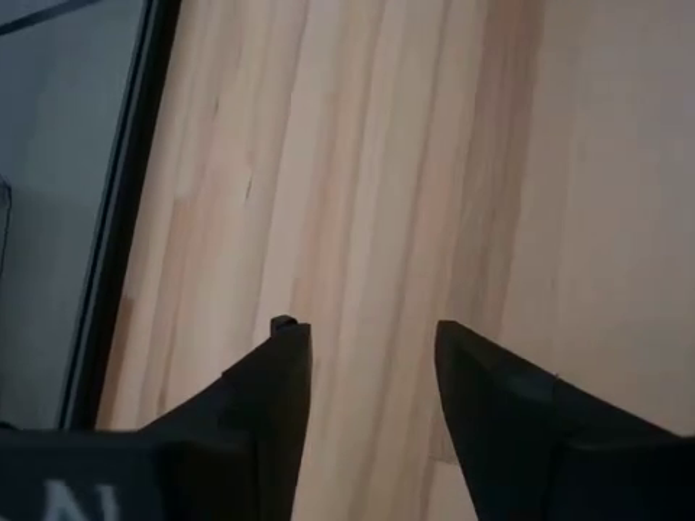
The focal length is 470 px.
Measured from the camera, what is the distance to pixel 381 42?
0.274 m

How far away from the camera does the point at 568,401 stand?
0.224 ft

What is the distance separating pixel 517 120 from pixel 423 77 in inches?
2.35

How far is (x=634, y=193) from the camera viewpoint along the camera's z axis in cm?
19.6

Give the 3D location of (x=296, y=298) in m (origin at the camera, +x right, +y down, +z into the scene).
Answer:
(-0.030, 0.022, 0.272)

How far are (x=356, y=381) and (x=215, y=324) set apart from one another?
0.358 feet

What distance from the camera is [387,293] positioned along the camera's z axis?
24.4 centimetres

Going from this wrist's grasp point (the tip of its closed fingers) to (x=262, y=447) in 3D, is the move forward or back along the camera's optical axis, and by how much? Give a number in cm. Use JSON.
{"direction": "back", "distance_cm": 4.9}

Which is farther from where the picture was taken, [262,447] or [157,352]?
[157,352]

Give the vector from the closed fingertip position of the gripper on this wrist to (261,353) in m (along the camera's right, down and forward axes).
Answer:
(-0.024, -0.004, -0.025)

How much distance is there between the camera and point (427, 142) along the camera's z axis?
24.7 centimetres

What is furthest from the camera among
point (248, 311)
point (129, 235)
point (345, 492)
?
point (129, 235)

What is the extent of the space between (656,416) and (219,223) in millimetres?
260

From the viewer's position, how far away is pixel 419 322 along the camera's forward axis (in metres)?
0.232

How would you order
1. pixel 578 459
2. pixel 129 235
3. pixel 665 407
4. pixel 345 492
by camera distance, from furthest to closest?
1. pixel 129 235
2. pixel 345 492
3. pixel 665 407
4. pixel 578 459

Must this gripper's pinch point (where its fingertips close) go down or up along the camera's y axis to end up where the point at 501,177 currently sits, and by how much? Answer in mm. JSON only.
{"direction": "up", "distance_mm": 60}

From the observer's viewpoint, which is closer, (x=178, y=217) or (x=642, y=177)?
(x=642, y=177)

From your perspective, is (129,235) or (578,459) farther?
(129,235)

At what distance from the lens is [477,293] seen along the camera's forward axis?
22.1 cm

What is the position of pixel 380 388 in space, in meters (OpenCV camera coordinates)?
(0.016, 0.065, 0.236)

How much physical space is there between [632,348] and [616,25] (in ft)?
0.467

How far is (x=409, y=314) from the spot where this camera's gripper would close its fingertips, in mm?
128

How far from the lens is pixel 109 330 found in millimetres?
346

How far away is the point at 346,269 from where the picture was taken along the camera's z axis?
25.8 cm

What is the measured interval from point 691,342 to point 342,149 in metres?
0.191

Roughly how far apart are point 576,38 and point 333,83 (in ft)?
0.439

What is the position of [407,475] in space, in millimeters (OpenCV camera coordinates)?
(28, 102, 221)
